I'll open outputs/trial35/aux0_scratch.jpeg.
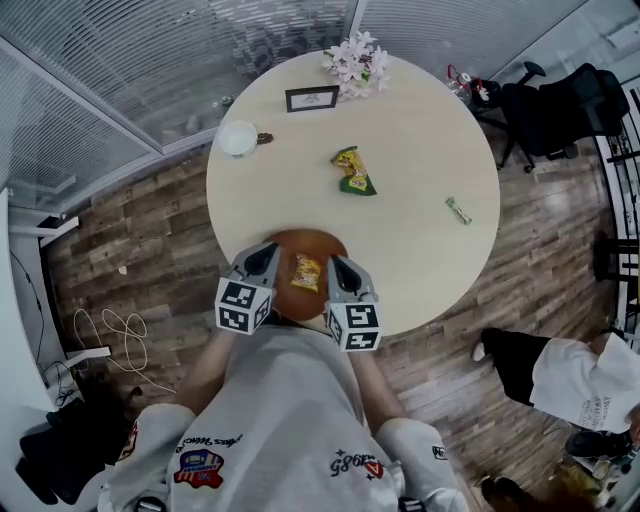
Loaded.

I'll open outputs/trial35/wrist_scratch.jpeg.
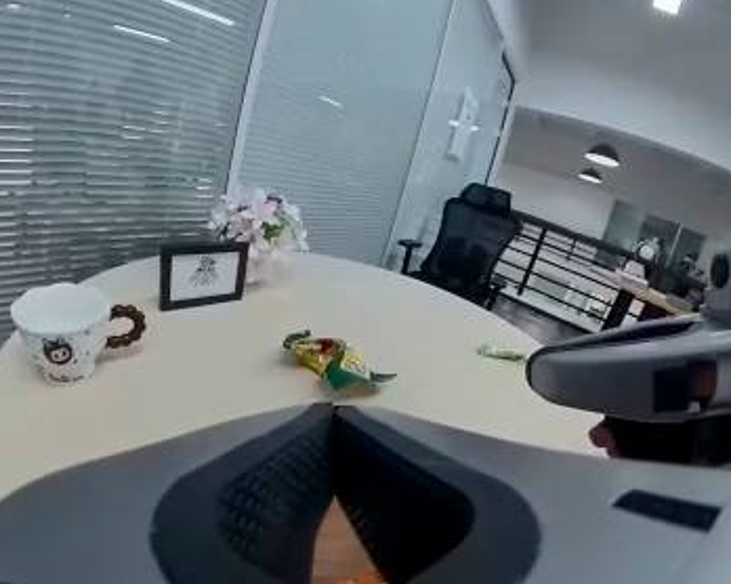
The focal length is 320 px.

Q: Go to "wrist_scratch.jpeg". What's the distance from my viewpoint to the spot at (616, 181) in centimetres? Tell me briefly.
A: Somewhere near 319 cm.
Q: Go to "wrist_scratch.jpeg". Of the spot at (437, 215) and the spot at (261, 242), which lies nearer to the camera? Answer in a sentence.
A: The spot at (261, 242) is closest.
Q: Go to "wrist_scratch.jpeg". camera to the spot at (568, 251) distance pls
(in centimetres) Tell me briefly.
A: Around 331 cm.
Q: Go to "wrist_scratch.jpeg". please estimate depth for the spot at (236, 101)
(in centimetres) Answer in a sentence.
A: The camera is 72 cm from the spot at (236, 101).
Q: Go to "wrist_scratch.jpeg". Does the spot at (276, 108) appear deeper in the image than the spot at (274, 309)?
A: yes
